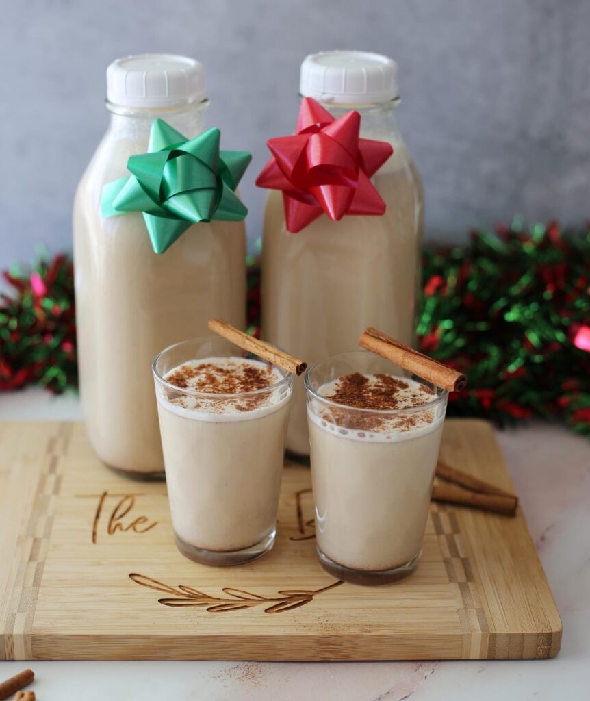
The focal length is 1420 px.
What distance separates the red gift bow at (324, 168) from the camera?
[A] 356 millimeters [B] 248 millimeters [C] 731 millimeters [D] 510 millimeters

C

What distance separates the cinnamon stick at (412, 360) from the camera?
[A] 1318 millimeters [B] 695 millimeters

B

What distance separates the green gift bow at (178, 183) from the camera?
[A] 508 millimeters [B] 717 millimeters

B

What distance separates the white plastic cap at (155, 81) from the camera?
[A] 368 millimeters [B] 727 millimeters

B

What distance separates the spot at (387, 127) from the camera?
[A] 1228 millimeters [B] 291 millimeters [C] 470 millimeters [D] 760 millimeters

D

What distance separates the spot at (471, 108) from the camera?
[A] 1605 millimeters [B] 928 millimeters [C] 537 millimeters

B

